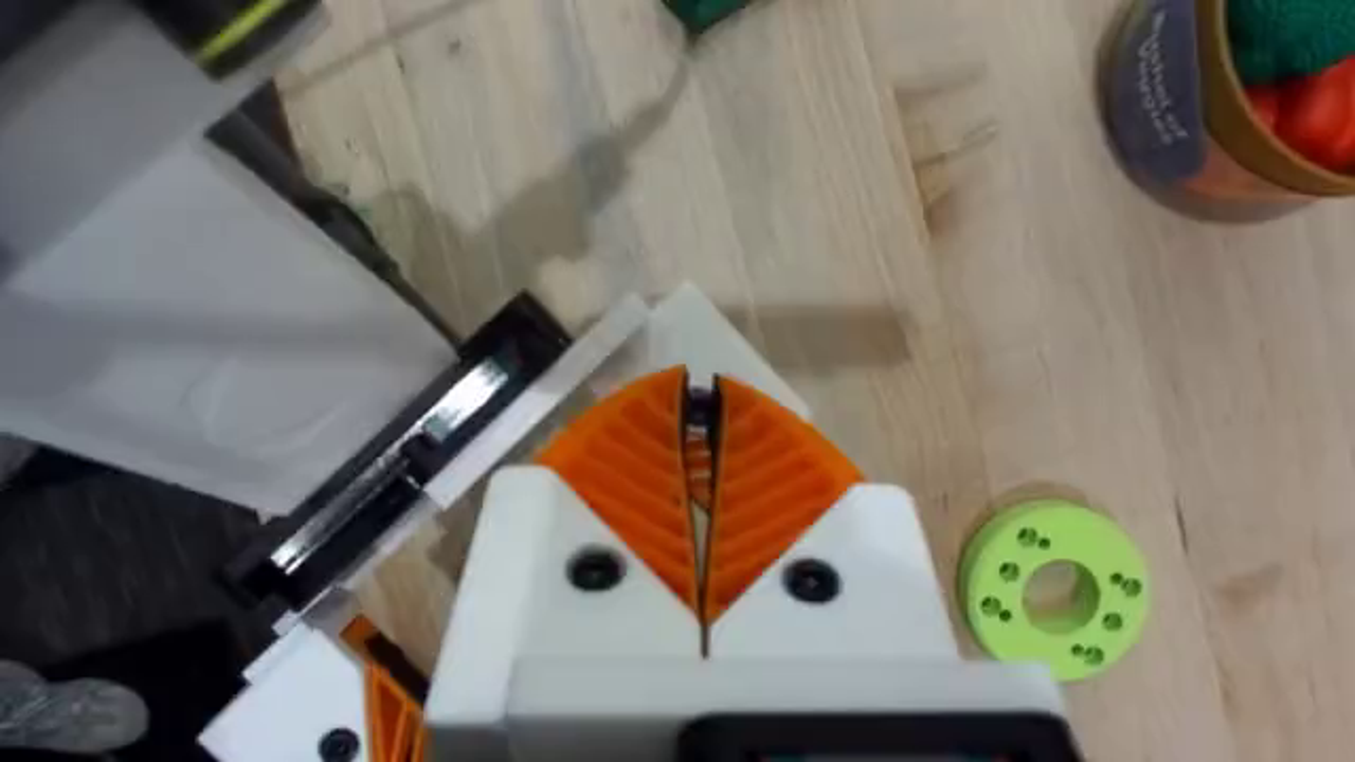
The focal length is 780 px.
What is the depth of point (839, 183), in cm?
38.0
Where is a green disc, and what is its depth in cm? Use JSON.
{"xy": [1074, 631], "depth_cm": 38.0}
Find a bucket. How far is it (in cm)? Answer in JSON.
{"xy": [1207, 159], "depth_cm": 32.2}
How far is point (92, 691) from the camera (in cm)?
124.4
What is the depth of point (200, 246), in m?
0.128
